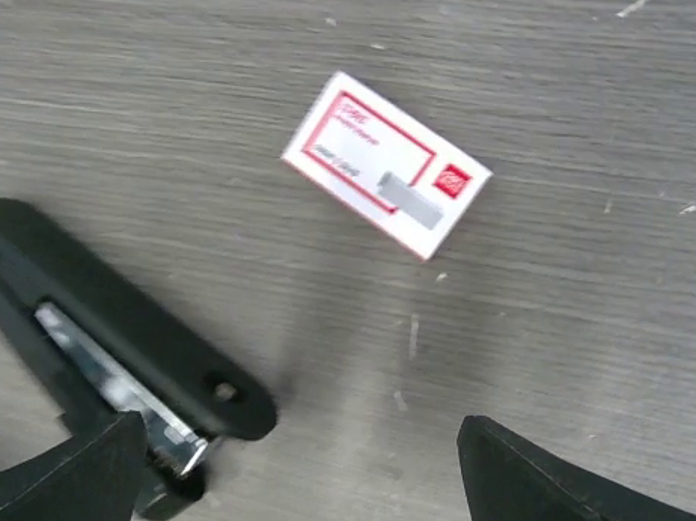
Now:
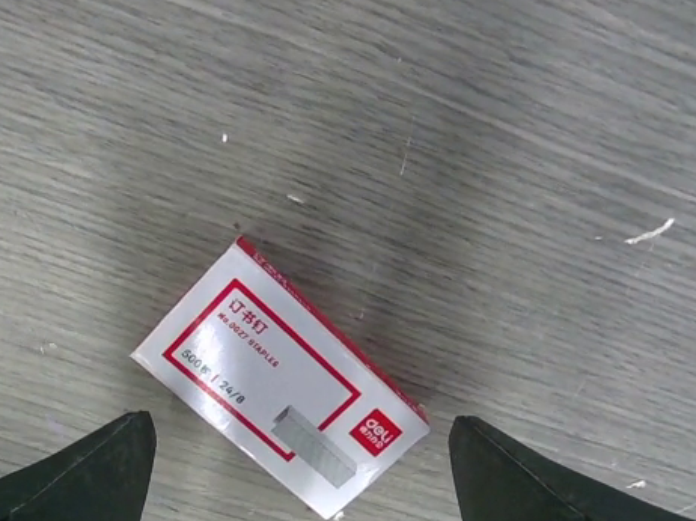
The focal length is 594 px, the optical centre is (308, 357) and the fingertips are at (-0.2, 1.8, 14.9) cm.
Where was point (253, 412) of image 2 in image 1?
[365, 181]
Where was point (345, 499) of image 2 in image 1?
[438, 238]
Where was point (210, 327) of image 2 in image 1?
[330, 125]
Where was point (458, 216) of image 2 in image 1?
[488, 30]
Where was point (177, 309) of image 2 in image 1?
[308, 117]
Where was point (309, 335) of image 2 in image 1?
[395, 118]
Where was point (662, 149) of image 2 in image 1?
out of view
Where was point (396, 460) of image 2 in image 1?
[472, 201]
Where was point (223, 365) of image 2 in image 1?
[342, 150]
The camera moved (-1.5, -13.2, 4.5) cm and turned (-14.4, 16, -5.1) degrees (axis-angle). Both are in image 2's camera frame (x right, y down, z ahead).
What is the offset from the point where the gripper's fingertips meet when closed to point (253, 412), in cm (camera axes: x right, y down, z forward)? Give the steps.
Match in image 1: (365, 181)
Lens distortion: small
With the camera's turn undone = (365, 181) rotated by (14.4, -16, 5.1) degrees = (219, -3)
Shift in y = -3 − 412 = -415 px
Pixels from centre = -3 − 357 = -360 px
Depth = (focal length × move down − pixels from centre × move ahead) ÷ shift = (594 × (-13.2) − (-360) × 4.5) ÷ (-415) = (-7840.8 − (-1620)) ÷ (-415) = -6220.8 ÷ (-415) = 15.0 cm
Right of the camera = (x − centre x) × depth ÷ focal length = (253 − 308) × 15.0 ÷ 594 = -1.4 cm
Down from the camera = (y − centre y) × depth ÷ focal length = (412 − 357) × 15.0 ÷ 594 = 1.4 cm
Offset = (right, down, depth) − fingertips = (-1.4, 1.4, 15.0) − (-0.2, 1.8, 14.9) = (-1.2, -0.4, 0.1) cm
Between the fingers? yes
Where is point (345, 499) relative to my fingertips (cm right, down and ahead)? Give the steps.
Match in image 1: (438, 238)
Lens distortion: small
With the camera's turn undone = (438, 238) rotated by (14.4, -16, 5.1) degrees = (291, 81)
Shift in y = 81 − 499 = -418 px
Pixels from centre = 81 − 357 = -276 px
Depth = (focal length × move down − pixels from centre × move ahead) ÷ shift = (594 × (-13.2) − (-276) × 4.5) ÷ (-418) = (-7840.8 − (-1242)) ÷ (-418) = -6598.8 ÷ (-418) = 15.8 cm
Right of the camera = (x − centre x) × depth ÷ focal length = (345 − 308) × 15.8 ÷ 594 = 1.0 cm
Down from the camera = (y − centre y) × depth ÷ focal length = (499 − 357) × 15.8 ÷ 594 = 3.8 cm
Offset = (right, down, depth) − fingertips = (1.0, 3.8, 15.8) − (-0.2, 1.8, 14.9) = (1.2, 2.0, 0.9) cm
Between the fingers? no
